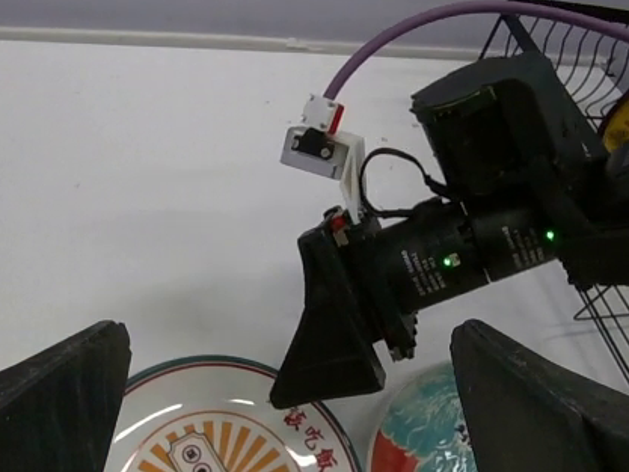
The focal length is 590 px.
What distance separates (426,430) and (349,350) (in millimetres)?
141

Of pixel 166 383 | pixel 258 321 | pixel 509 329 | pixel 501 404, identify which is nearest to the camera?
pixel 501 404

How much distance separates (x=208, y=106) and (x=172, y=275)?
21.5cm

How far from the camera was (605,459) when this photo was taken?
0.074 meters

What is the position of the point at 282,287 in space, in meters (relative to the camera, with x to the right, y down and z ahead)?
(-0.027, 0.044, 0.498)

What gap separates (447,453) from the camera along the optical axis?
433mm

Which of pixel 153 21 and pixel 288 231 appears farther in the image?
pixel 153 21

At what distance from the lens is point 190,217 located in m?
0.518

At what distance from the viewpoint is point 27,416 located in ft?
0.318

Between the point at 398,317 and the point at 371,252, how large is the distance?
0.134 feet

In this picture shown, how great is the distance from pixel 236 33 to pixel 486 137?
0.491 meters

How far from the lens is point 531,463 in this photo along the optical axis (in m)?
0.098

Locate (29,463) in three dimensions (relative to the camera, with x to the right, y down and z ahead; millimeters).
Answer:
(-48, 38, 97)

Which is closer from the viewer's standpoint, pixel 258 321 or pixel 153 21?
pixel 258 321

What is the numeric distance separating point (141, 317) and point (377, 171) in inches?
11.63

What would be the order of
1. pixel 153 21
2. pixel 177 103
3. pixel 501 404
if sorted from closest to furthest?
pixel 501 404 < pixel 177 103 < pixel 153 21

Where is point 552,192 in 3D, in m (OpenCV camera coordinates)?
(0.120, -0.022, 0.298)

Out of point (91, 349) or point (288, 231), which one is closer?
point (91, 349)

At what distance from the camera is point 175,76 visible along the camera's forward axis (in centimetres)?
63.0

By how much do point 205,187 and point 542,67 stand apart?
0.326m

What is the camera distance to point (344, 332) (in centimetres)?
33.8

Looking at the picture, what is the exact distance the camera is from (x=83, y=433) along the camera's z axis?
0.392 ft

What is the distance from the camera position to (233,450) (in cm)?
39.8
